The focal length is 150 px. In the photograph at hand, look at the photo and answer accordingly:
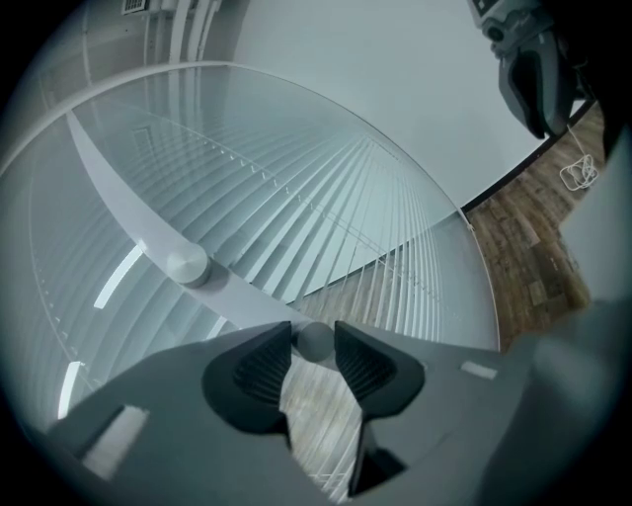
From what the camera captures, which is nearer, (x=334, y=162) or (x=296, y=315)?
(x=296, y=315)

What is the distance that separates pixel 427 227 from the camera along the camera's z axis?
1.252ft

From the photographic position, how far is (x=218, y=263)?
9.9 cm

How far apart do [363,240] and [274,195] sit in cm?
15.3

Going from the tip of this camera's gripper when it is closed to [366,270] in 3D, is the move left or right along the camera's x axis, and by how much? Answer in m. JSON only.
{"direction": "right", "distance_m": 0.065}

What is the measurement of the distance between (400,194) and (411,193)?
9.6 centimetres

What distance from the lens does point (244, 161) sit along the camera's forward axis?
0.642 feet

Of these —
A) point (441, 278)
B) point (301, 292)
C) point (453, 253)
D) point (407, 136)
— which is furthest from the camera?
point (407, 136)

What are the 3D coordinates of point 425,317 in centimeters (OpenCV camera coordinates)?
(20.0, 12.1, 22.5)

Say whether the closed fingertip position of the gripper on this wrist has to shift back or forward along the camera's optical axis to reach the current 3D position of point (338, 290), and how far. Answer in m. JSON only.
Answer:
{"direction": "forward", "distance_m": 0.066}

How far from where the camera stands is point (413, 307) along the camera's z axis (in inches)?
8.76

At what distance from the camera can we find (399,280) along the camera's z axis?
234 millimetres

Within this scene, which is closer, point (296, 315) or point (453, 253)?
point (296, 315)

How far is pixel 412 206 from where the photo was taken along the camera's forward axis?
1.290 feet

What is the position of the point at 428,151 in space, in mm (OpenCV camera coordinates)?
(620, -557, 617)

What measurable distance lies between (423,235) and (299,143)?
1.260ft

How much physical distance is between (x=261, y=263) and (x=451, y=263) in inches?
20.74

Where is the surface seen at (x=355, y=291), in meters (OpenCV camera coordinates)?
(0.050, 0.050, 0.185)

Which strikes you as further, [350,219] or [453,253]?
[453,253]

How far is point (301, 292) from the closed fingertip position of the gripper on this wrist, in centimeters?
5.3

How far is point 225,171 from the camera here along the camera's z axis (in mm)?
172

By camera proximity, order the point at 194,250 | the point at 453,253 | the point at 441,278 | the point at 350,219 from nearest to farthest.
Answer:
the point at 194,250, the point at 350,219, the point at 441,278, the point at 453,253

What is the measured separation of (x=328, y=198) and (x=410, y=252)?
0.682ft

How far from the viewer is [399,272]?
0.243 m

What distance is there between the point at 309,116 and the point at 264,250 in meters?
0.510

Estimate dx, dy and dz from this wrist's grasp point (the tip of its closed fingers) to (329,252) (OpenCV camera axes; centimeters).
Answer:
(0.9, -5.3, 8.3)

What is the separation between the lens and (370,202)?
0.295 m
